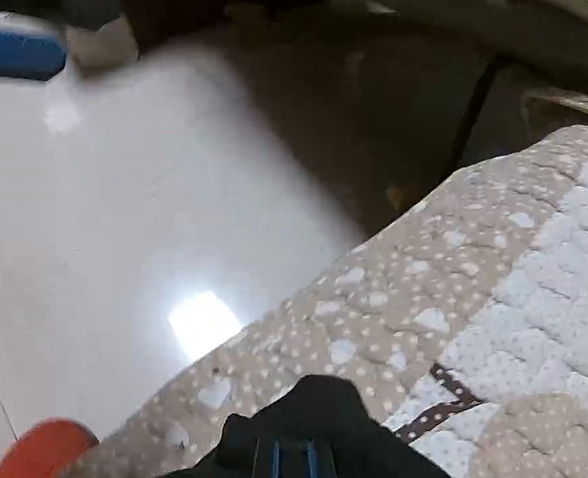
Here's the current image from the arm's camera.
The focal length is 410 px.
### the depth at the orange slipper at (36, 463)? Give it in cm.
33.3 centimeters.

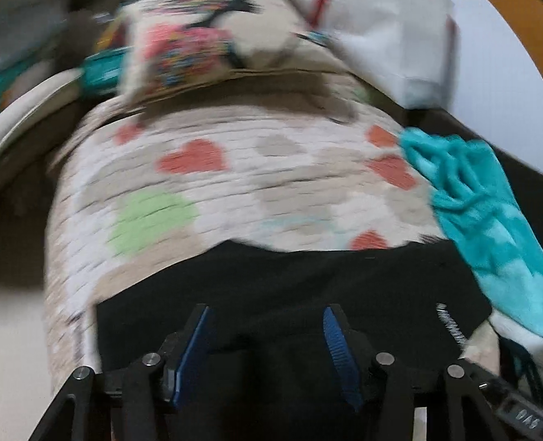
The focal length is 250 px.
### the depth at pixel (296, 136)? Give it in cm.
39.3 centimeters.

